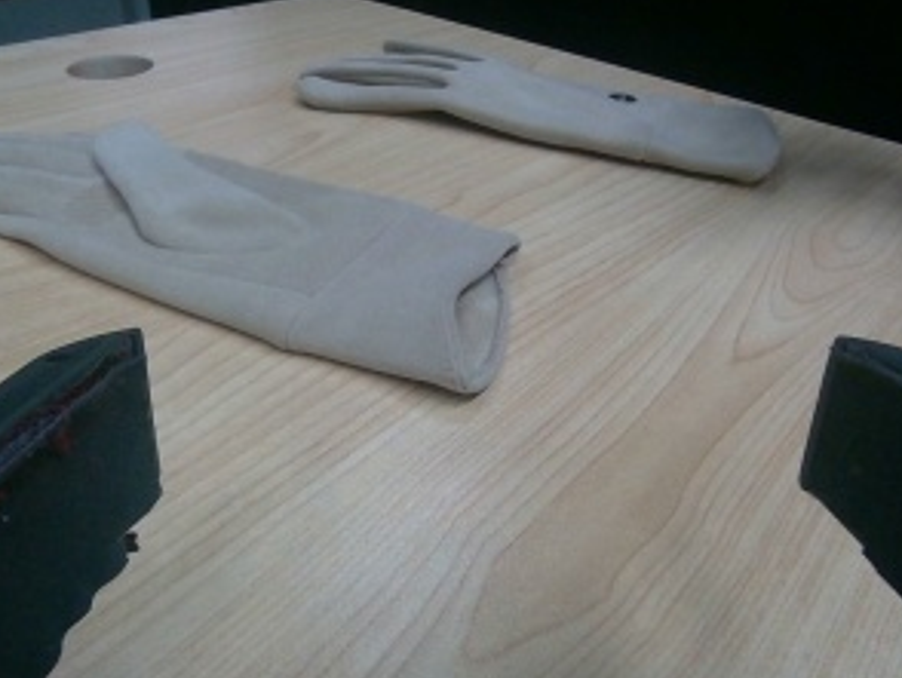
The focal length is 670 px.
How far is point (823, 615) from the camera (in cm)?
13.9
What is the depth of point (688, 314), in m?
0.223
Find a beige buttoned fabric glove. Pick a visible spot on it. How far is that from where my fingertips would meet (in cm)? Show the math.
Where the fingertips would meet: pixel (474, 379), depth ≈ 11.4 cm
Beige buttoned fabric glove: pixel (664, 130), depth ≈ 32.3 cm
Ahead = object depth - fingertip depth = 32.3 - 11.4 = 20.9 cm
Right of the fingertips ≈ 11.0 cm
Down from the fingertips ≈ -10.7 cm
Straight-line distance = sqrt(ahead^2 + right^2 + down^2) = sqrt(20.9^2 + 11.0^2 + (-10.7)^2) = 25.9 cm
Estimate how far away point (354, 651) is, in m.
0.129
